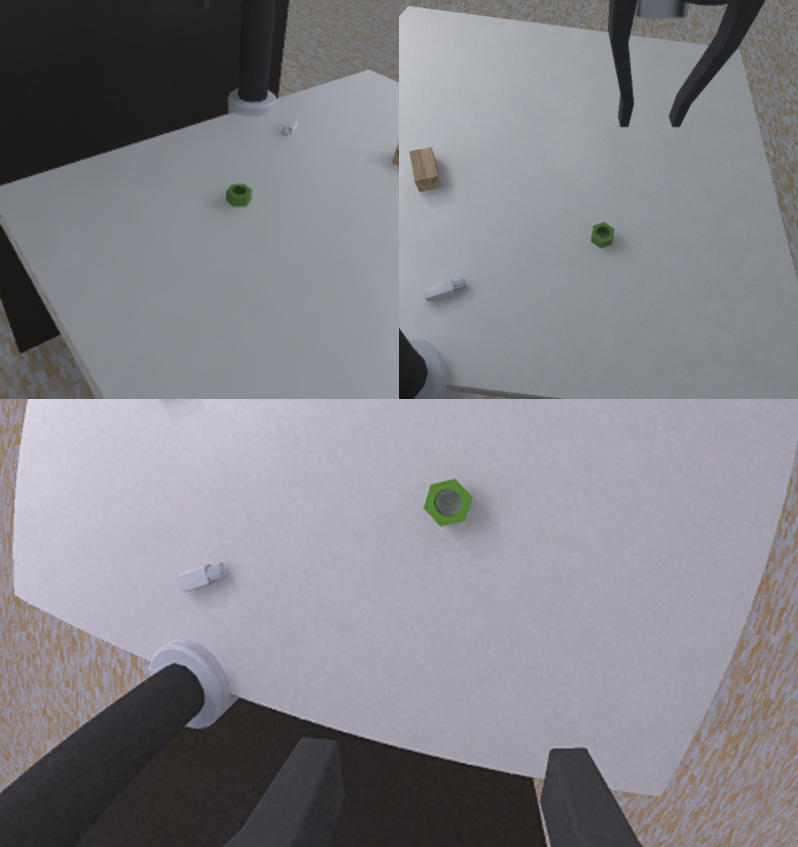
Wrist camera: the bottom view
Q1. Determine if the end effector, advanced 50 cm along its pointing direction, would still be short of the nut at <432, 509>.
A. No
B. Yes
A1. A

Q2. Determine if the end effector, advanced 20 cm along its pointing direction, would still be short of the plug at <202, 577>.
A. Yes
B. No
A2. A

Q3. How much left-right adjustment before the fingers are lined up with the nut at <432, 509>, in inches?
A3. 0.5 in left.

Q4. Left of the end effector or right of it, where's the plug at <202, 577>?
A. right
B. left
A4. B

